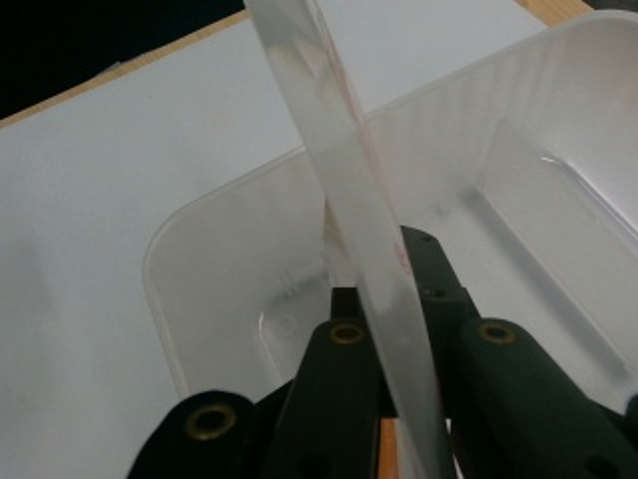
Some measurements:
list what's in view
clear plastic tub, gripper, thin translucent item, white sheet, wooden surface

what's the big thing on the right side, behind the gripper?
a clear plastic tub

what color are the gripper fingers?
They're a dark green, close to black.

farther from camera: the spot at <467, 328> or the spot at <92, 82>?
the spot at <92, 82>

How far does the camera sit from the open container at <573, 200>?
177 millimetres

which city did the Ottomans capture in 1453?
The Ottomans captured Constantinople in 1453.

